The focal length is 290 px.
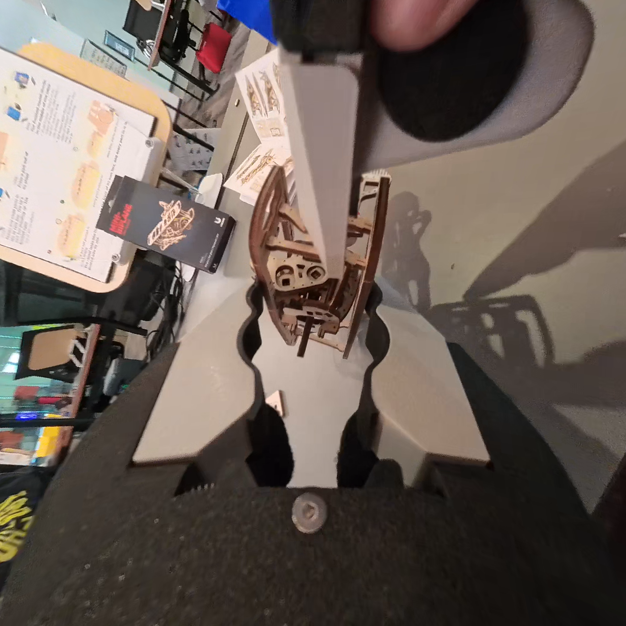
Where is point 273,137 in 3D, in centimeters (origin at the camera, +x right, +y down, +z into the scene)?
(-5.6, -24.2, 39.8)

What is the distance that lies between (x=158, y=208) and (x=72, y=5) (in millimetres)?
7540

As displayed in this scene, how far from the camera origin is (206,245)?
0.446 m

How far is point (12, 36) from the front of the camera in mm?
4109

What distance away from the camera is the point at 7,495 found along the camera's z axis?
35.88 inches

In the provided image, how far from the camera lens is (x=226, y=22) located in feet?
12.475

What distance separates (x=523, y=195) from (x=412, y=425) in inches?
5.84

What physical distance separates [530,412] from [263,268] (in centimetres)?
13.5

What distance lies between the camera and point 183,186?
3924mm

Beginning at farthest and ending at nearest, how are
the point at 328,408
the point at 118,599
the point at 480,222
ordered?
the point at 328,408
the point at 480,222
the point at 118,599

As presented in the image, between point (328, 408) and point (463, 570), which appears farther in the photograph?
point (328, 408)

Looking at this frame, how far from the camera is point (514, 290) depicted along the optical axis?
146mm

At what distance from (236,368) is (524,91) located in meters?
0.094

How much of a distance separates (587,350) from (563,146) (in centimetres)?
10.0

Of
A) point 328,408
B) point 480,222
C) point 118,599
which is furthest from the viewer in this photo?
point 328,408

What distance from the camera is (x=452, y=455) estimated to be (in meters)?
0.063

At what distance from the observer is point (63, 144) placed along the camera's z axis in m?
0.460

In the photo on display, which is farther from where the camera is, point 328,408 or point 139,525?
point 328,408

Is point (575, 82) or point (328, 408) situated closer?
point (575, 82)

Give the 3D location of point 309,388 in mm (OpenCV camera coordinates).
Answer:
(-4, 64, 251)

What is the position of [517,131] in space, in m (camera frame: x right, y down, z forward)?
(0.046, -0.041, 0.065)

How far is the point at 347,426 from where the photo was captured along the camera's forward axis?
0.209m
